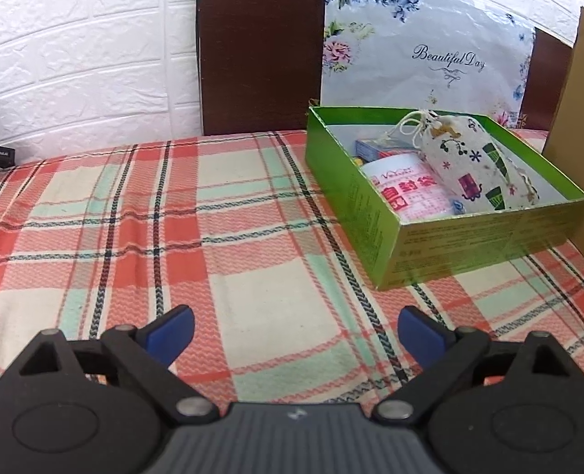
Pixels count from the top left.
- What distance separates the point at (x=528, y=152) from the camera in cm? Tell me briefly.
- Looks like 34.8 centimetres.
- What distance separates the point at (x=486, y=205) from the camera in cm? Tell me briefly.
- Looks like 25.9 centimetres.
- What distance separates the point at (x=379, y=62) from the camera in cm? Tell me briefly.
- Looks like 44.7 centimetres.
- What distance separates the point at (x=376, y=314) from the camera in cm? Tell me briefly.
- Looks like 23.0 centimetres.
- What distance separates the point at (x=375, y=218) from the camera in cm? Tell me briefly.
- Looks like 23.7 centimetres.
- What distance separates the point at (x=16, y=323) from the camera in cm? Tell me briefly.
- Looks like 19.1 centimetres.
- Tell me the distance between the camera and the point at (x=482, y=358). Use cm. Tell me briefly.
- 7.7 centimetres from the camera.
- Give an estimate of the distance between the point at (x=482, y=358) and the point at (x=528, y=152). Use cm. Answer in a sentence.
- They're about 39.4 centimetres apart.
